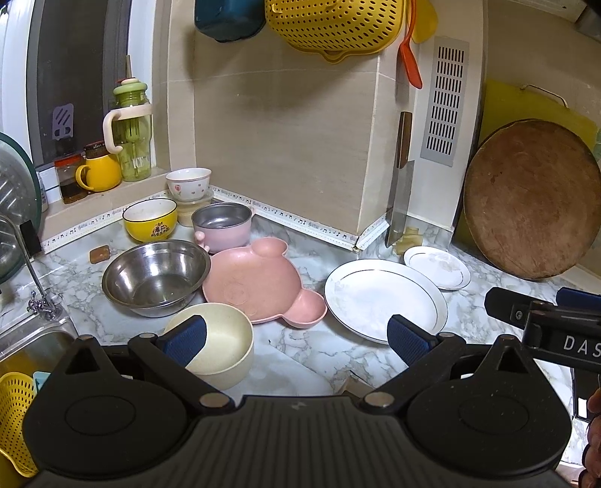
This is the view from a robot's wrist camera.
The camera is separated from the spot at column 289, row 256 by 0.566 m.
The spot at column 337, row 216 appears at a camera distance of 0.502 m.
The camera's distance to the spot at column 387, row 262 is greater than its distance to the spot at column 391, row 102 by 0.076 m.
The spot at column 469, row 239 is farther from the camera than the spot at column 508, row 177 by 0.160 m.
The image puts the spot at column 302, row 289 at a depth of 0.430 m.
